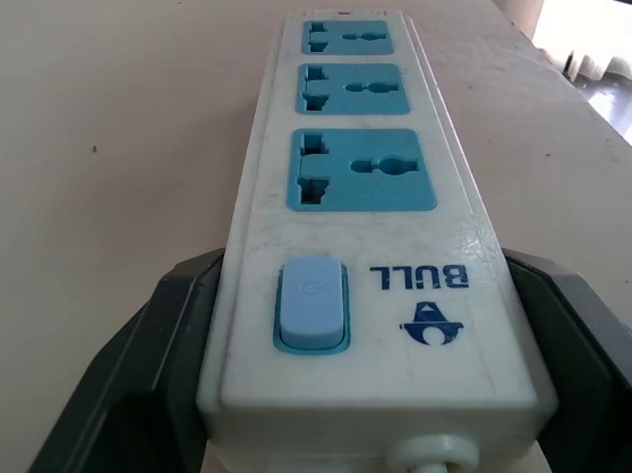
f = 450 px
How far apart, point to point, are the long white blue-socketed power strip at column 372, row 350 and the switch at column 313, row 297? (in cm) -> Around 1.3cm.
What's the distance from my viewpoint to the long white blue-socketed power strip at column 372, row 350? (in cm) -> Around 7.3cm.
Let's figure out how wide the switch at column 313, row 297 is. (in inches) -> Around 0.4in.
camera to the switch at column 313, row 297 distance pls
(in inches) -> Around 3.0in.
